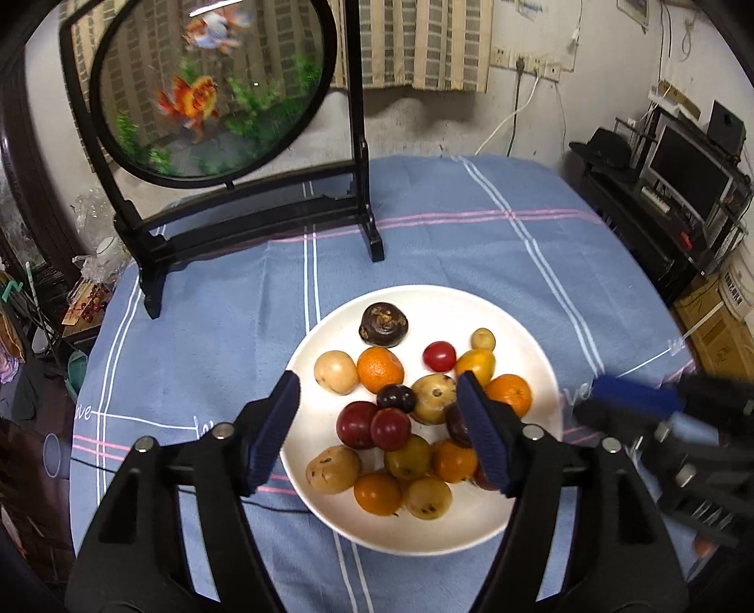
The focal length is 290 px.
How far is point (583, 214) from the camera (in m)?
0.421
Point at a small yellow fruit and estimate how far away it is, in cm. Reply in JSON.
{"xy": [482, 339], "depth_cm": 27.1}
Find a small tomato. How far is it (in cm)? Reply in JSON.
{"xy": [439, 355], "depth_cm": 25.7}
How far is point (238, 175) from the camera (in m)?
0.304
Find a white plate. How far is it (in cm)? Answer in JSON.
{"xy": [523, 330], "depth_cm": 26.4}
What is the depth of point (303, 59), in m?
0.221
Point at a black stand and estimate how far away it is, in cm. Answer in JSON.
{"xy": [372, 235], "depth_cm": 37.2}
